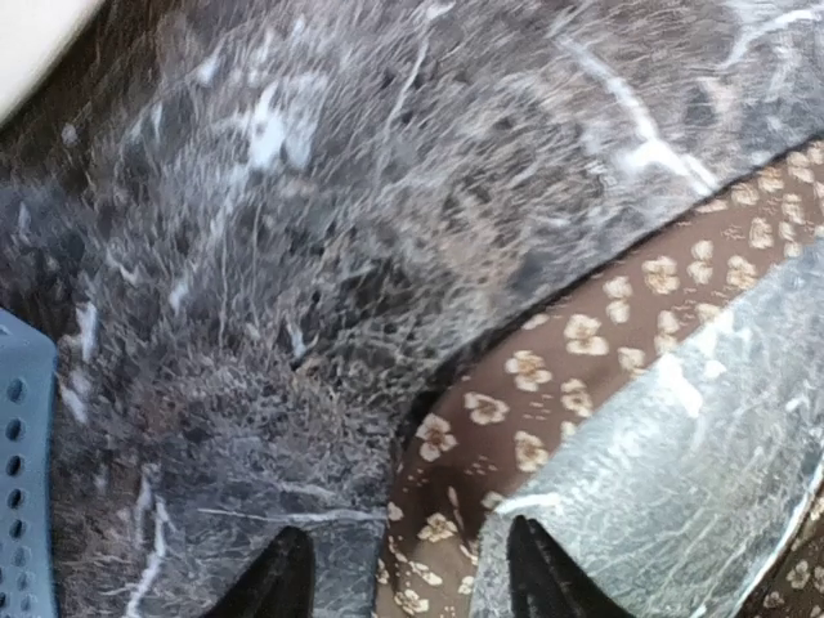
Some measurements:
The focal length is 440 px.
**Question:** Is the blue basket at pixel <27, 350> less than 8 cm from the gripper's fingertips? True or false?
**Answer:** false

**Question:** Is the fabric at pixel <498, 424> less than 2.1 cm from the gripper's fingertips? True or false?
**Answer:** false

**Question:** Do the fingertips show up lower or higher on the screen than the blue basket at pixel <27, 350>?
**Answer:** lower

